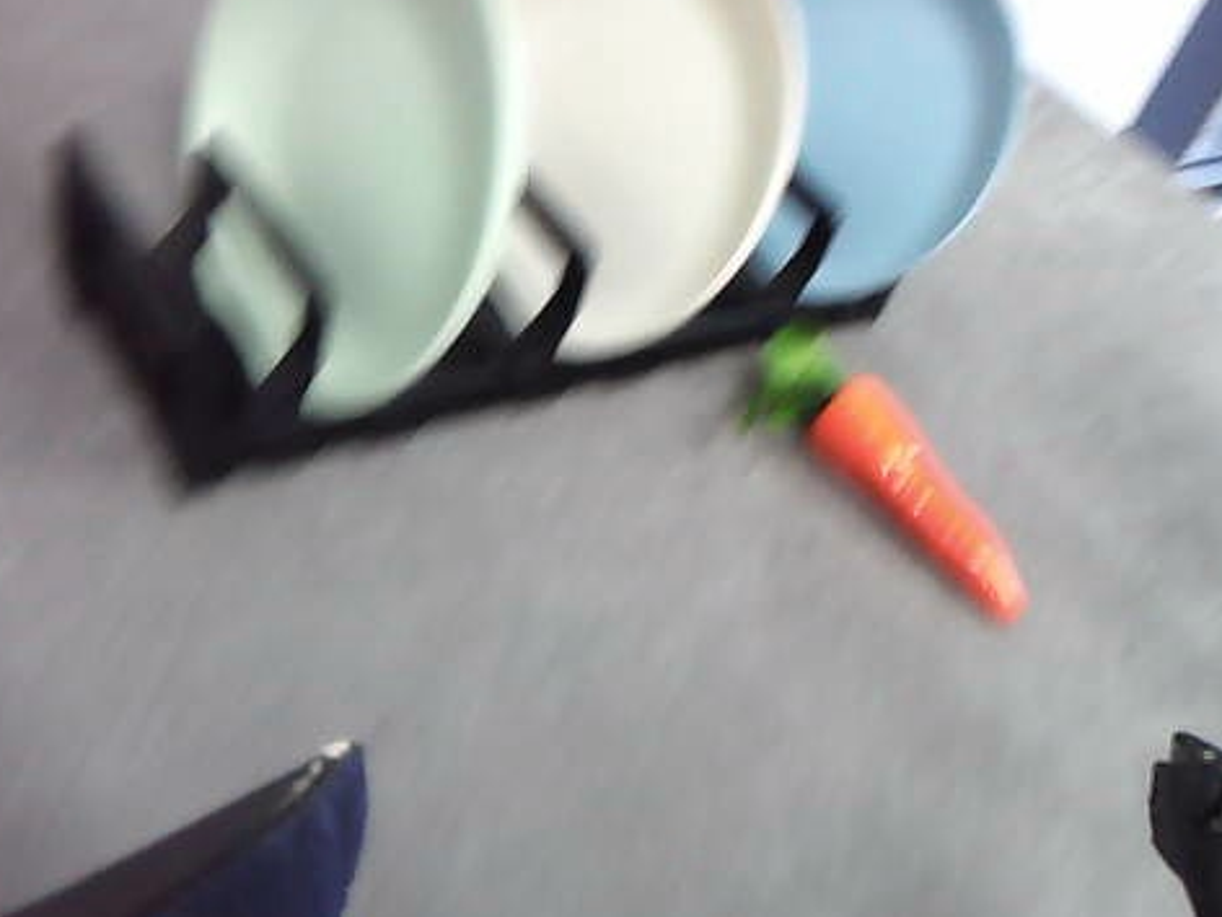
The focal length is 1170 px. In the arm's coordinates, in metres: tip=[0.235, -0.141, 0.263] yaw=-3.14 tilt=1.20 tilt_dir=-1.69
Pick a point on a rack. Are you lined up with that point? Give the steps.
Rack: pixel (208, 384)
Going straight down, the gripper lands: below the picture
Error right in the picture ≈ -0.159 m
Error up in the picture ≈ 0.294 m
Picture right, in the arm's axes = (cos(yaw), sin(yaw)) = (cos(-3.14), sin(-3.14)) = (-1.000, -0.002)
Picture up, in the arm's axes = (-sin(yaw), cos(yaw)) = (0.002, -1.000)
Move = error right × picture right + error up × picture up = -0.159 × (-1.000, -0.002) + 0.294 × (0.002, -1.000) = (0.160, -0.294) m
Target = tip + move = (0.235, -0.141) + (0.160, -0.294) = (0.395, -0.435) m
Length of the move = √(0.160² + (-0.294)²) = 0.335 m
Lined up (within 0.02 m)? 0.335 ≥ 0.02, so no
